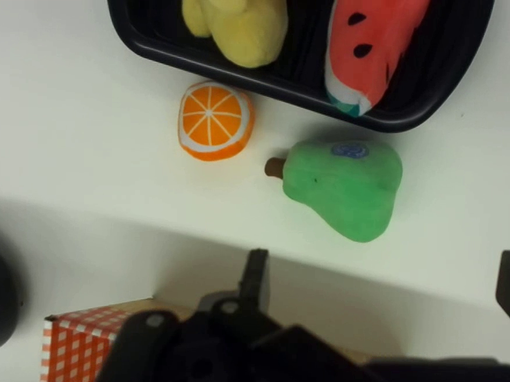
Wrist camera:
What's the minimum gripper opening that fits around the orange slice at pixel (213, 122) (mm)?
I'd say 52 millimetres.

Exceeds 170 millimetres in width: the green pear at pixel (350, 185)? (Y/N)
N

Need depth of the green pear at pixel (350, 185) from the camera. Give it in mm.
Maybe 267 millimetres.

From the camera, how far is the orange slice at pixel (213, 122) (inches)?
I'd say 11.4 inches.

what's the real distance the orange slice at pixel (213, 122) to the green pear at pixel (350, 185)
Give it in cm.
I'd say 10.3 centimetres.

